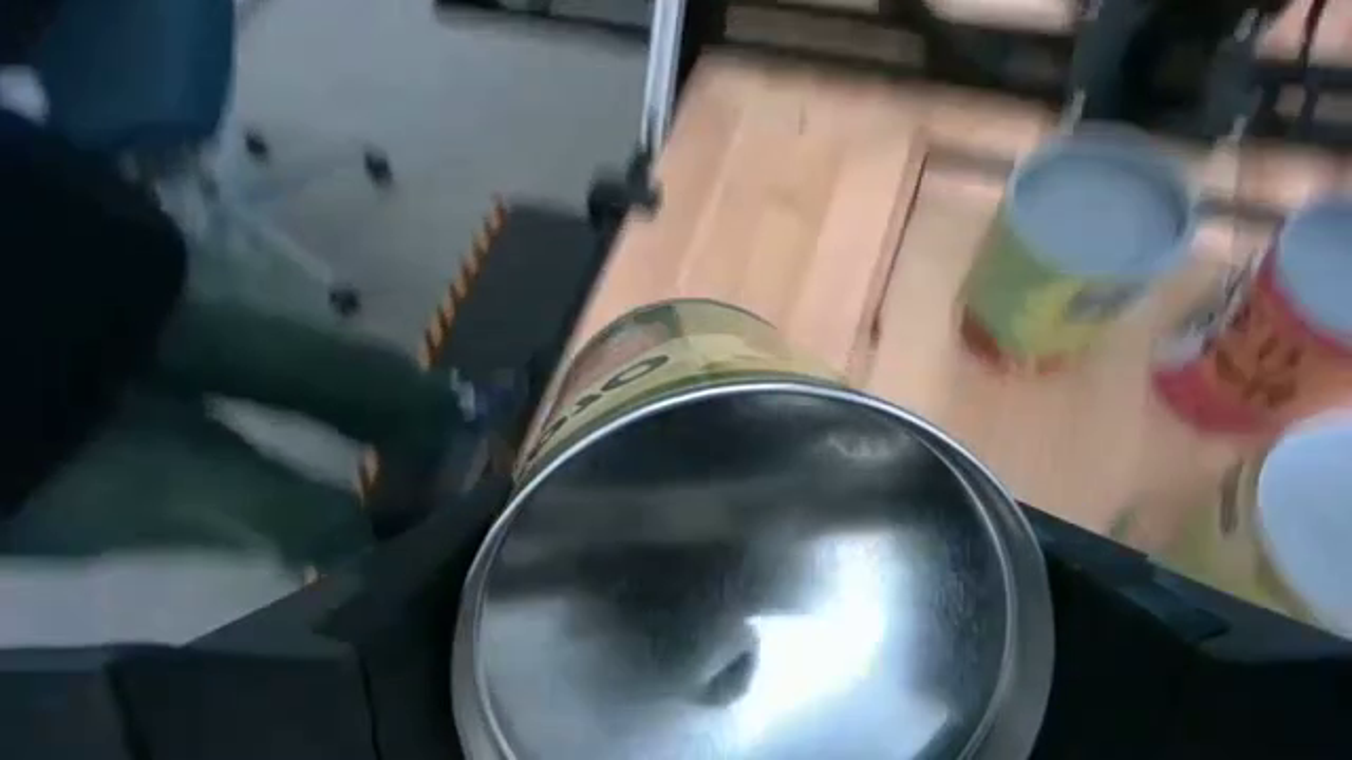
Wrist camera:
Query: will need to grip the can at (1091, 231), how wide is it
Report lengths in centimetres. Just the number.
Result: 6.4
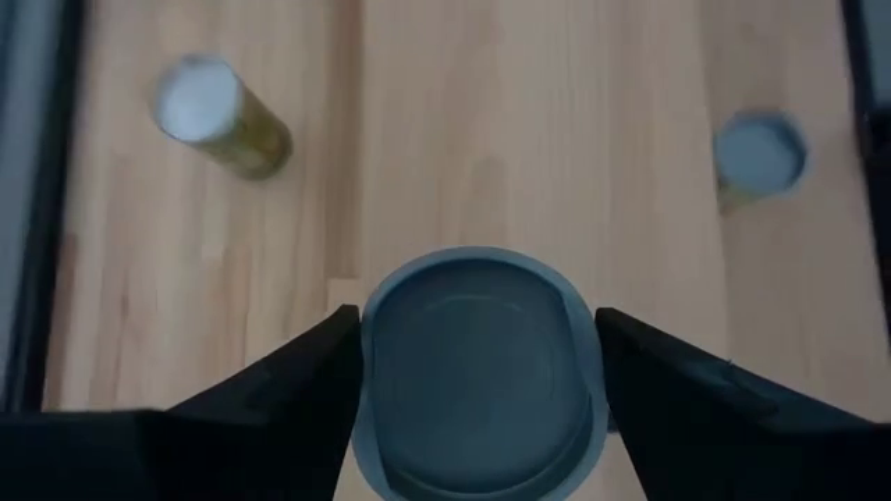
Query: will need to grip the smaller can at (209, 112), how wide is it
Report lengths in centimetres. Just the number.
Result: 5.7
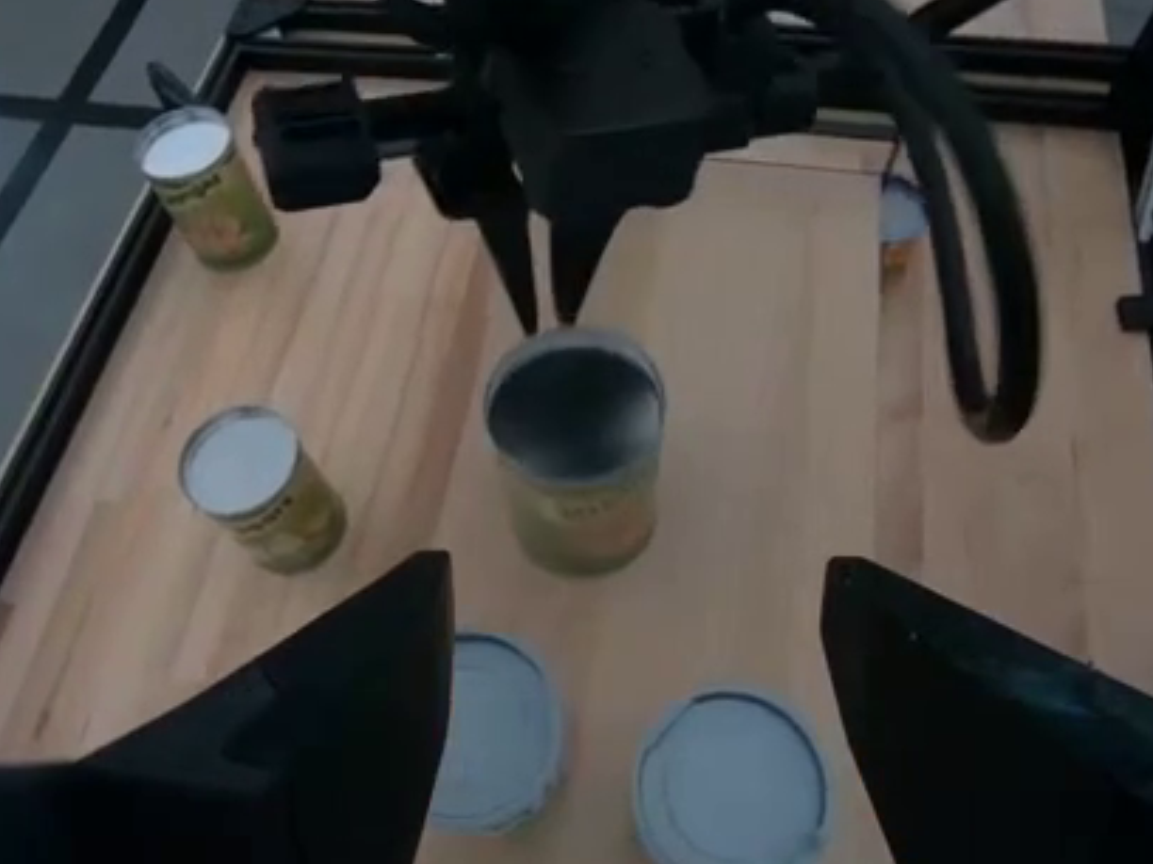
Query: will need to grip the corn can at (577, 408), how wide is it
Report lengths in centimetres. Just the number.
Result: 5.9
